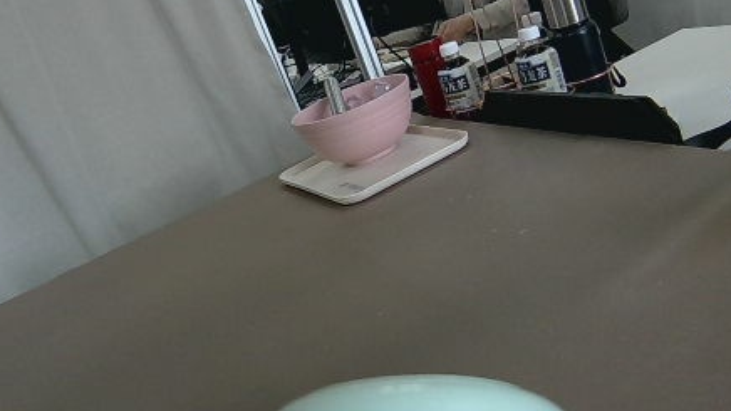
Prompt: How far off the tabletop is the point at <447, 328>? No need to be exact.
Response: 0.00 meters

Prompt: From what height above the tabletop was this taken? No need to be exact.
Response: 0.31 meters

